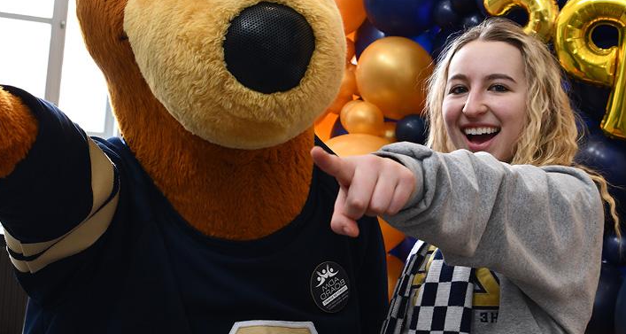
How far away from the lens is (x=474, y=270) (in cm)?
118

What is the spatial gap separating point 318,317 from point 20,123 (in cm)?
48

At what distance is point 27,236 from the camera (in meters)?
0.91

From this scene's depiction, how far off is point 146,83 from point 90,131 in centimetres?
544

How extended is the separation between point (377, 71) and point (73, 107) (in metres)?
4.10

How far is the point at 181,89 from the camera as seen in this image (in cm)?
89

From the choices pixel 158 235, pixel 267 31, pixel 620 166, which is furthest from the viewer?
pixel 620 166

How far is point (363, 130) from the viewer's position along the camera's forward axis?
9.11ft

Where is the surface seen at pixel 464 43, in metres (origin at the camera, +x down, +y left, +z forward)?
(-0.23, -0.29, 1.53)

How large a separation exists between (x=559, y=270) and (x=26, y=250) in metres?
0.65

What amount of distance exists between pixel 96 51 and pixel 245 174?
249mm

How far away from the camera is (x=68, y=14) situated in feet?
19.6

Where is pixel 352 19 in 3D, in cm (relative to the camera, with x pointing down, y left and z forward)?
(-53, -14, 291)

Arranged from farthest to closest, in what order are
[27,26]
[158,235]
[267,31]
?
[27,26], [158,235], [267,31]

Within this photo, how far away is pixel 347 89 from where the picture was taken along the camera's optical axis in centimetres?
288

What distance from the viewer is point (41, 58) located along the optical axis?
237 inches

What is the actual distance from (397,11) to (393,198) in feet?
6.49

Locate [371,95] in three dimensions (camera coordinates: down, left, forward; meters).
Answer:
(-0.24, -0.20, 2.74)

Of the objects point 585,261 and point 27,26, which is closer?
point 585,261

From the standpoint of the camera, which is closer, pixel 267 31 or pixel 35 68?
pixel 267 31

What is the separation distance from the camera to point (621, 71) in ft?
7.23

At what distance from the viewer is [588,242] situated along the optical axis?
1095mm

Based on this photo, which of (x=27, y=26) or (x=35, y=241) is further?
(x=27, y=26)
